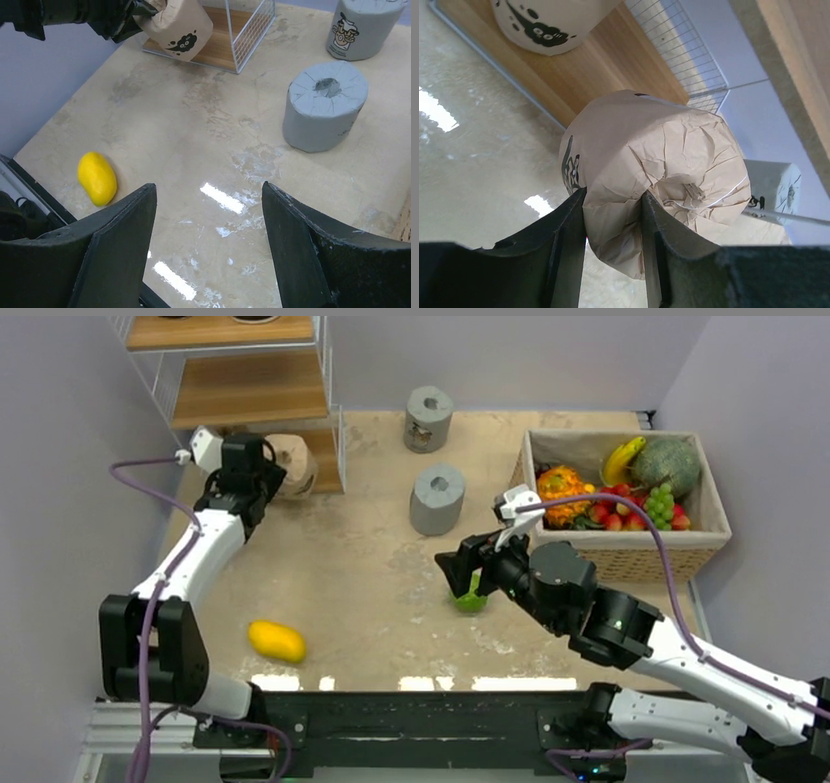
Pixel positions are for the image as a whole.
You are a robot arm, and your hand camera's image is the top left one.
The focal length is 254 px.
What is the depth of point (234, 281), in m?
0.382
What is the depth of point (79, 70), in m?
0.686
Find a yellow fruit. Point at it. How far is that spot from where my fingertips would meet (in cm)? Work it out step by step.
Where the fingertips would meet: pixel (208, 188), depth: about 14.9 cm
Yellow fruit: pixel (98, 178), depth: about 46.8 cm
Forward = object depth - fingertip depth = 46.8 - 14.9 = 31.9 cm
Right of the fingertips: about -20.7 cm
Down from the fingertips: about 2.0 cm
Distance = sqrt(forward^2 + right^2 + down^2) = sqrt(31.9^2 + (-20.7)^2 + 2.0^2) = 38.1 cm
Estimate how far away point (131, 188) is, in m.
0.498
